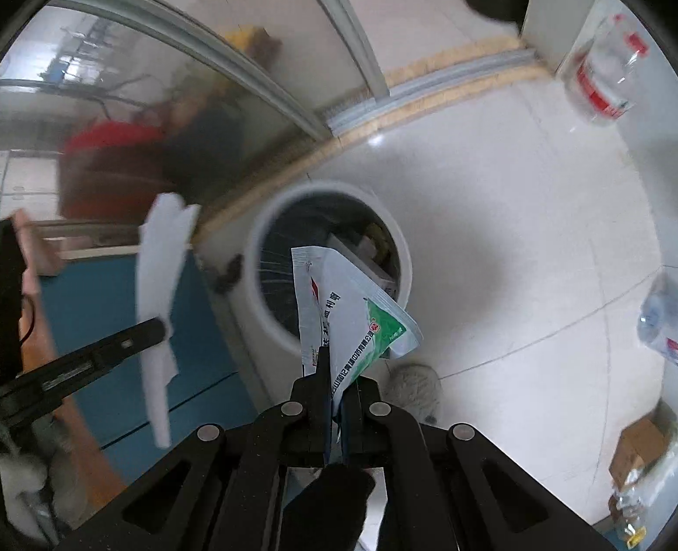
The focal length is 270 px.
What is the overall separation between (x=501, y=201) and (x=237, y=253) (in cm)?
67.3

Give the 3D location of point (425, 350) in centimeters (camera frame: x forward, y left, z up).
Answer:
(57.3, -19.7, -16.8)

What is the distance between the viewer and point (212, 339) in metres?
0.607

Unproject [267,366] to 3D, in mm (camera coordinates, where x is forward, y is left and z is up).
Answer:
(696, 197, -250)

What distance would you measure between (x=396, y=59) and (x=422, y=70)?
0.250 ft

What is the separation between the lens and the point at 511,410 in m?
0.508

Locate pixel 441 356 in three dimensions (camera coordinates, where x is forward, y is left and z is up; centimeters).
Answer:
(56.2, -23.3, -18.3)

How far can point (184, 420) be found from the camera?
1.406 feet

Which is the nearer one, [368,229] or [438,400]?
[368,229]

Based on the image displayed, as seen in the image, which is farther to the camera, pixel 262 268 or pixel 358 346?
pixel 262 268

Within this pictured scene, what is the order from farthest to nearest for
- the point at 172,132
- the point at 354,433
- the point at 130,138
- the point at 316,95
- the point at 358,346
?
the point at 316,95 > the point at 172,132 > the point at 130,138 > the point at 358,346 > the point at 354,433

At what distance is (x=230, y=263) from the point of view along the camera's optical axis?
707mm

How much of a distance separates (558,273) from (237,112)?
74.2 centimetres

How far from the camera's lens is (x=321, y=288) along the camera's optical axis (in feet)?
0.373

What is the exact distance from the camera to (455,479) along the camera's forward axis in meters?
0.050

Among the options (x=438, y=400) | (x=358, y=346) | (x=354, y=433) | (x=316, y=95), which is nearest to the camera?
(x=354, y=433)

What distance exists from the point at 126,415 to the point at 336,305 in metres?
0.488

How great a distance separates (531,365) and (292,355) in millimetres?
604

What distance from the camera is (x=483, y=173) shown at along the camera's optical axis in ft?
1.638

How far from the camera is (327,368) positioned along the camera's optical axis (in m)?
0.096

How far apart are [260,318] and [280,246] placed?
12.0 cm

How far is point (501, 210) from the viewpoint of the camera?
0.495 metres

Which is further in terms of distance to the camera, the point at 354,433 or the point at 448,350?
the point at 448,350
